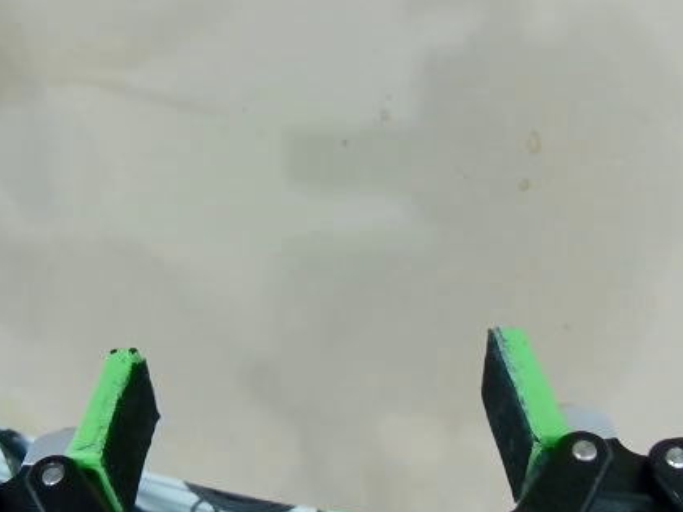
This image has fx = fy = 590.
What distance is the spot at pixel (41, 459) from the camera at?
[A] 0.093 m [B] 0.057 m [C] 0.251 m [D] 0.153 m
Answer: A
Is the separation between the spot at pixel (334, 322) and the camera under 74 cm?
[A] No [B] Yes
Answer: B
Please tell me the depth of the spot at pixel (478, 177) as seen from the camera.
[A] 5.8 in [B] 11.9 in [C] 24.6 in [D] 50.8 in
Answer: B
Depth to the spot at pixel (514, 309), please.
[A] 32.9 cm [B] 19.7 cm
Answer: A
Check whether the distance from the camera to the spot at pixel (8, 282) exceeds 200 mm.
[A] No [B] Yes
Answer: B
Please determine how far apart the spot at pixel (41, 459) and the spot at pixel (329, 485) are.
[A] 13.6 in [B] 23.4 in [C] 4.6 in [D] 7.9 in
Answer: A
